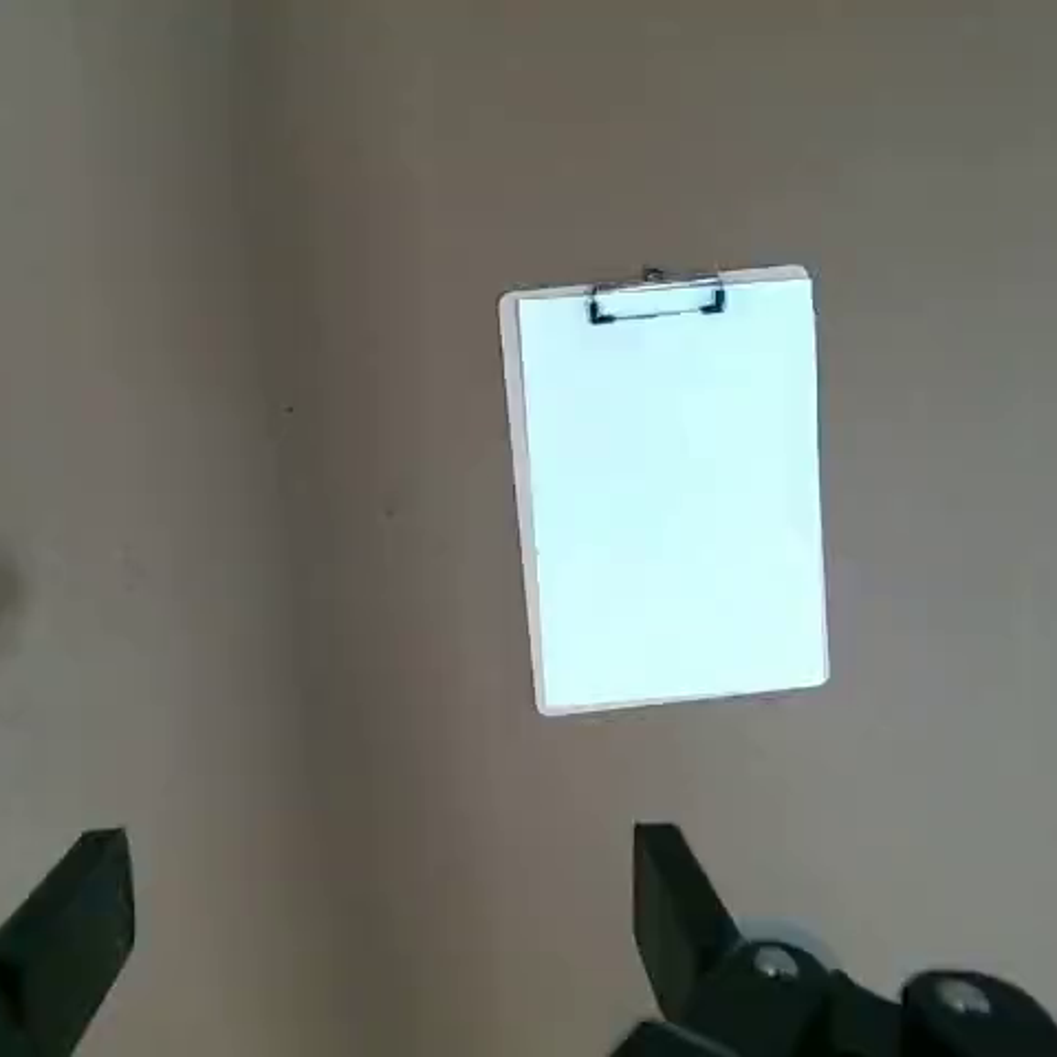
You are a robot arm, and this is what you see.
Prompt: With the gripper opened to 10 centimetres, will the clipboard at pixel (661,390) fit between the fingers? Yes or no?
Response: no

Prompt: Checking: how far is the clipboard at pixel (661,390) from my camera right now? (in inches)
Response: 23.7 inches.

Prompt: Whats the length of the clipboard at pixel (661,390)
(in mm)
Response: About 313 millimetres, I think.

